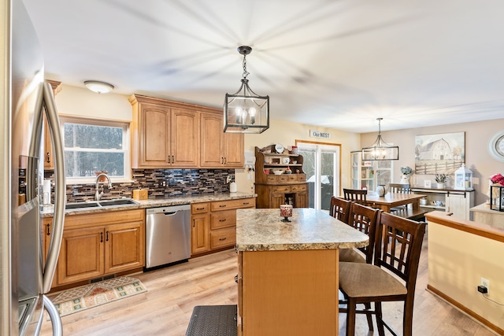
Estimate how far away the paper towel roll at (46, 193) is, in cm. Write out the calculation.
Endpoints: (47, 179), (46, 204)
Physical size ~ 28.6 cm
Size in the image = sqrt((47 - 46)**2 + (204 - 179)**2) = 25 px
Focal length ~ 250 px
Depth = focal length * physical size / size in the image = 250 * 28.6 / 25 = 286.0 cm
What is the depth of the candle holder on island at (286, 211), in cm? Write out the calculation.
Endpoints: (286, 204), (286, 221)
Physical size ~ 14.4 cm
Size in the image = 221 - 204 = 17 px
Depth = focal length * physical size / size in the image = 250 * 14.4 / 17 = 211.8 cm
